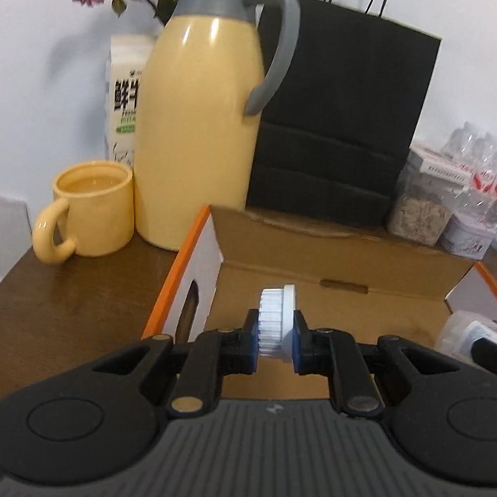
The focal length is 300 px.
Horizontally in the camera view, the space between the yellow mug and the white ridged lid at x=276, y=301 lies on which side of the white ridged lid, right or left?
=> left
Sweeping a sheet leftward across the whole view, which ends up covered last: the tall yellow thermal jug or the yellow mug?
=> the yellow mug
Would someone be mistaken to describe the white ridged lid as bigger than the yellow mug?
=> yes
